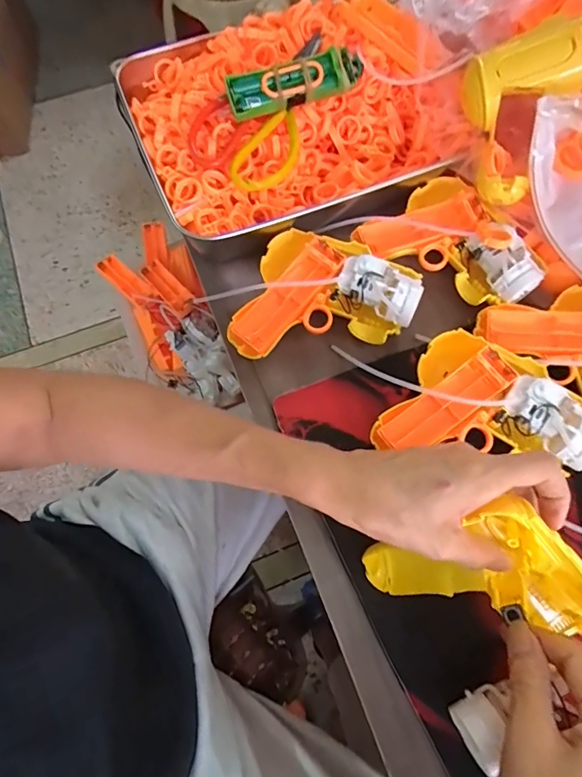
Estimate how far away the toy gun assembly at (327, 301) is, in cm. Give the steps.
Opposite edges: (229, 322), (410, 322)
Real size ≈ 14.9 cm
Apparent size = 410 − 229 = 181 px
Focal length ≈ 440 px
Depth = focal length × real size ÷ apparent size = 440 × 14.9 ÷ 181 = 36.2 cm
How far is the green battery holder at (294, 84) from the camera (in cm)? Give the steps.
Opposite edges: (227, 101), (362, 62)
Real size ≈ 12.2 cm
Apparent size = √((362 − 227)² + (101 − 62)²) = 141 px
Depth = focal length × real size ÷ apparent size = 440 × 12.2 ÷ 141 = 38.1 cm
